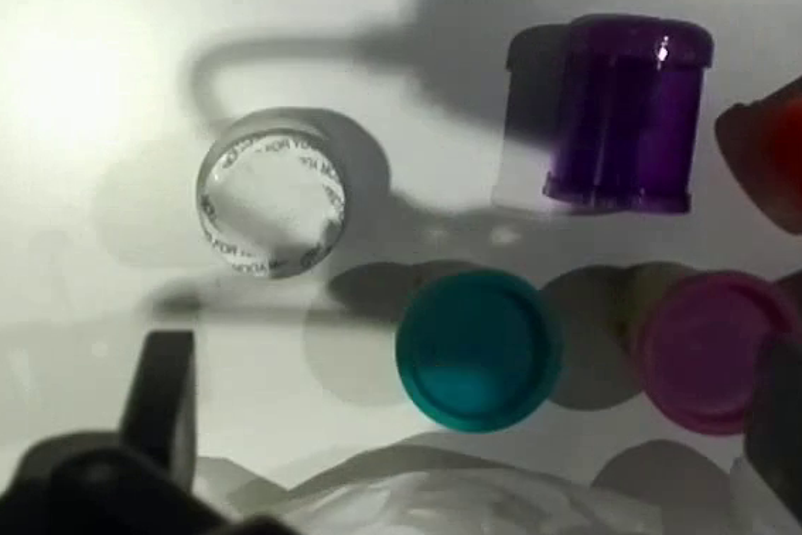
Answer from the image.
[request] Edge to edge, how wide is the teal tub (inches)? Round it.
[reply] 2 in wide.
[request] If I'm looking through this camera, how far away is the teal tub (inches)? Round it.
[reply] 13 in, roughly.
